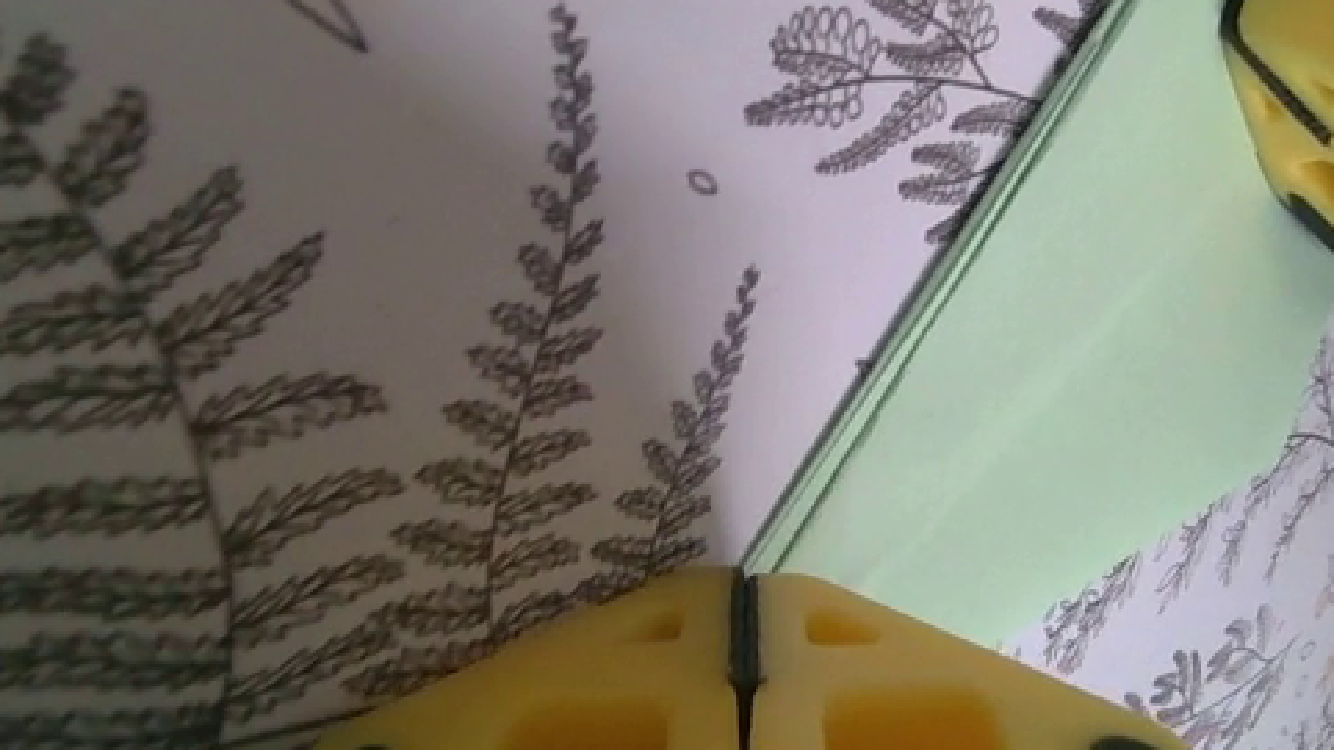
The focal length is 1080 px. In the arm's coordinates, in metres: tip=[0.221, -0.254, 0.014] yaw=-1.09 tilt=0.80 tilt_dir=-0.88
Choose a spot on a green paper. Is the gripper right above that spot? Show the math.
Green paper: at (1094, 366)
Spot straight below the gripper: (720, 613)
Error right in the picture: about 0.064 m
Error up in the picture: about 0.003 m
Picture right, in the arm's axes = (cos(yaw), sin(yaw)) = (cos(-1.09), sin(-1.09)) = (0.462, -0.887)
Picture up, in the arm's axes = (-sin(yaw), cos(yaw)) = (0.887, 0.462)
Move = error right * picture right + error up * picture up = 0.064 * (0.462, -0.887) + 0.003 * (0.887, 0.462) = (0.032, -0.055) m
Target = tip + move = (0.221, -0.254) + (0.032, -0.055) = (0.253, -0.309) m
Distance to move = sqrt(0.032^2 + (-0.055)^2) = 0.064 m
Lined up (within 0.02 m)? 0.064 >= 0.02, so no
